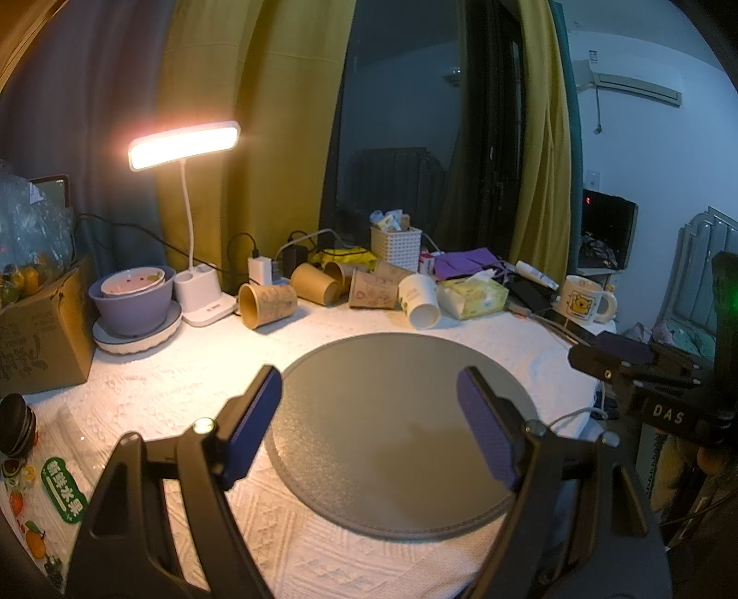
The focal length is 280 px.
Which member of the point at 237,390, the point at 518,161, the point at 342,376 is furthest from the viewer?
the point at 518,161

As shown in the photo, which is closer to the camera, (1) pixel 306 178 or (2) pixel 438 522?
(2) pixel 438 522

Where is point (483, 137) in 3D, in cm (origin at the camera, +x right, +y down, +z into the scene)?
(52.6, -73.0, 105.6)

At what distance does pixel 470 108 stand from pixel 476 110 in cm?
2.8

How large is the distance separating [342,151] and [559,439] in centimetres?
73.3

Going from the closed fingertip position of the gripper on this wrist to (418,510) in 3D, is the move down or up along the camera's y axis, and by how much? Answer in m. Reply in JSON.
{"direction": "down", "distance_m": 0.137}

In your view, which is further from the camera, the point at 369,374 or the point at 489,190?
the point at 489,190

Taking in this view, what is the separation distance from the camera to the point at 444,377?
346mm

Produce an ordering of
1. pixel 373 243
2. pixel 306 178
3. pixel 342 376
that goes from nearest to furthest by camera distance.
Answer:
1. pixel 342 376
2. pixel 306 178
3. pixel 373 243

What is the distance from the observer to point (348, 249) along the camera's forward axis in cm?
70.0

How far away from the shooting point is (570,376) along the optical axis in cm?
33.5

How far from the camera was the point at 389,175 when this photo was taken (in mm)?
826

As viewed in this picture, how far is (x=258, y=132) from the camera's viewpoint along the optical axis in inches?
17.01

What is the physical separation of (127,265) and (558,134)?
5.120ft

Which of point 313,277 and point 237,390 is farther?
point 313,277

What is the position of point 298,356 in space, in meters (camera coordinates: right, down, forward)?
(-0.095, 0.081, 0.379)

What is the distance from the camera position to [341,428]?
0.263 m

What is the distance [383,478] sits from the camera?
21.0cm

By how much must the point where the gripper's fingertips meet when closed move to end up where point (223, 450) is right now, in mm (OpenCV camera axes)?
(-42, 10, -64)

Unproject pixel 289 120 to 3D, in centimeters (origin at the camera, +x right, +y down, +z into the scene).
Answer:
(-14.9, -34.0, 45.2)

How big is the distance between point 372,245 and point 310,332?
34.4cm

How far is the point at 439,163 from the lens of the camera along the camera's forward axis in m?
1.023

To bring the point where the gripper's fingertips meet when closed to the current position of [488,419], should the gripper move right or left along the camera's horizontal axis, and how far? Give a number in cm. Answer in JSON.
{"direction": "right", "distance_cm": 4.2}

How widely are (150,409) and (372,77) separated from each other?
916 mm

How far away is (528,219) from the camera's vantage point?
1.051m

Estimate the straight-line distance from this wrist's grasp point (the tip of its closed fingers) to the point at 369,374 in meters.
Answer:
0.226

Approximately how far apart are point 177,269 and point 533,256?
125.8cm
